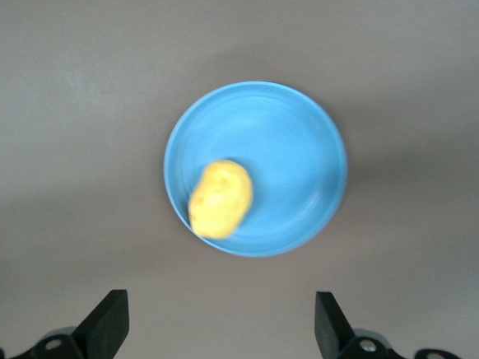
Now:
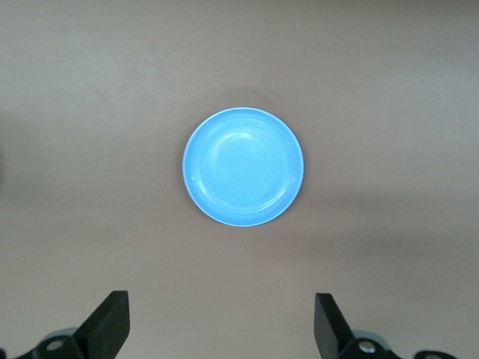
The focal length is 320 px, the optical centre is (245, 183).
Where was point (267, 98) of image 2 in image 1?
[259, 59]
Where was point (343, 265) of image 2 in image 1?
[431, 258]
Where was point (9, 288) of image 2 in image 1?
out of view
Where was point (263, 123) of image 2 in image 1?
[265, 98]
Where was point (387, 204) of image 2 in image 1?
[476, 159]
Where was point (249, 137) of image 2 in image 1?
[251, 125]
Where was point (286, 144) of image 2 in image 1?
[308, 119]
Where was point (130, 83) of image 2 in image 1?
[57, 103]
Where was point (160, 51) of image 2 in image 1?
[81, 40]
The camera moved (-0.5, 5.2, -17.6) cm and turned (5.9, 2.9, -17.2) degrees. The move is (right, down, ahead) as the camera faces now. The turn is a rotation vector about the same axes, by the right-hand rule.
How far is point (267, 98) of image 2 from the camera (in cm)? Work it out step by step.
In image 1: (259, 59)
Lens distortion: small
Corrected for the turn = (259, 59) rotated by (-5.9, -2.9, 17.2) degrees = (273, 102)
Disparity in x = 273 - 267 = 6 px, too small to triangulate
Depth by eye ≈ 53.1 cm
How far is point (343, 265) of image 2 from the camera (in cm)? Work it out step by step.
In image 1: (431, 258)
Lens distortion: small
Corrected for the turn = (431, 258) rotated by (-5.9, -2.9, 17.2) degrees = (381, 341)
Disparity in y = 341 - 265 = 76 px
Pixels from centre = 341 - 183 = 158 px
Depth = (focal length × move down - pixels from centre × move ahead) / disparity = (320 × 5.2 - 158 × (-17.6)) / 76 = (1664 - (-2780.8)) / 76 = 4444.8 / 76 = 58.5 cm
